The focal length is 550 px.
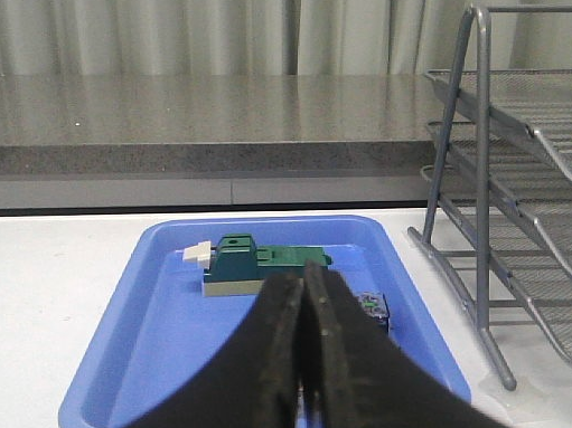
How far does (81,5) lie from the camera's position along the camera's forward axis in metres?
1.211

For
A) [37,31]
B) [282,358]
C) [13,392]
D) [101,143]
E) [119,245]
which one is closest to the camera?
[282,358]

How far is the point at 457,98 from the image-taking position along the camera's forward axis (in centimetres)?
50.9

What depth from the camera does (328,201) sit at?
29.16 inches

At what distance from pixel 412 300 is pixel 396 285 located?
0.029 metres

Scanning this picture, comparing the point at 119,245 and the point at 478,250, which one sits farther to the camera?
the point at 119,245

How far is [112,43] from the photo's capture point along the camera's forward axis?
128.4 cm

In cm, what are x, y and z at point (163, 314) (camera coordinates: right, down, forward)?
(-10.9, 9.0, 50.4)

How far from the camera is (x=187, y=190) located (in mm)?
727

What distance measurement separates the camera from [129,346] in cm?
45.1

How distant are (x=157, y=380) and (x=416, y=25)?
1.114m

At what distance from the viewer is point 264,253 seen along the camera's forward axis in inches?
21.39

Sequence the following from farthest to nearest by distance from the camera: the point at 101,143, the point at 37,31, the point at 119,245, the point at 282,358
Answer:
the point at 37,31 > the point at 101,143 > the point at 119,245 > the point at 282,358

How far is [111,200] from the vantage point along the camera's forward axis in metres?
0.730

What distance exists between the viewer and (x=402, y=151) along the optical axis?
70.8cm

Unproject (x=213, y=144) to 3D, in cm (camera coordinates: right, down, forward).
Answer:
(-9.3, -8.9, 70.0)

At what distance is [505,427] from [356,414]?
17 mm

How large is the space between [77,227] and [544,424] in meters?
0.548

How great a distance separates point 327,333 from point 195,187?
65.2 cm

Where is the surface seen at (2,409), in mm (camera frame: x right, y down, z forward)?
(-198, 136, 402)

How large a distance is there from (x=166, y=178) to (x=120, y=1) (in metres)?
0.735

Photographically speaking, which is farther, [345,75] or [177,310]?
[345,75]

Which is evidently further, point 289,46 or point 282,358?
point 289,46
